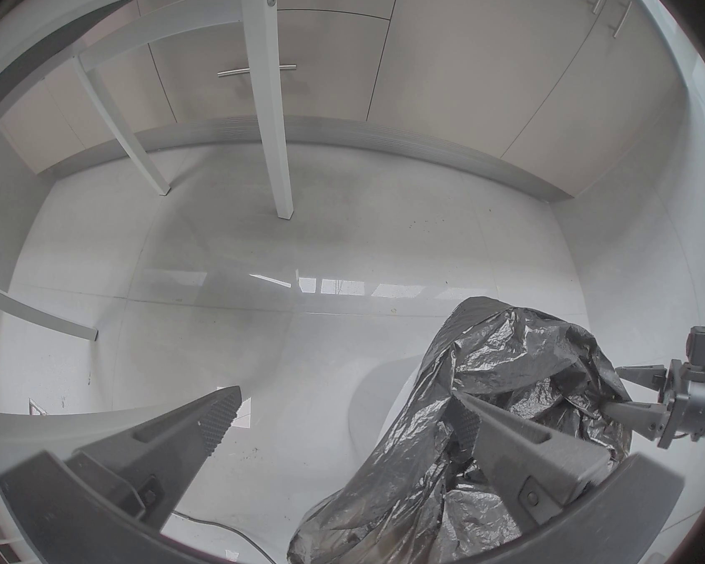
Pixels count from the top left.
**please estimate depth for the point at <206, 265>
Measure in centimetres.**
Roughly 35.5 centimeters.

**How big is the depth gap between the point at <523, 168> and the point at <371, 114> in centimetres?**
Roughly 9.6 centimeters.

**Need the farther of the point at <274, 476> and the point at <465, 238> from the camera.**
The point at <465, 238>.

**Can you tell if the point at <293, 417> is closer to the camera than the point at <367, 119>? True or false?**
True.

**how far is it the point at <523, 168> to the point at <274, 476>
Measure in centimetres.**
Roughly 92.7 centimeters.

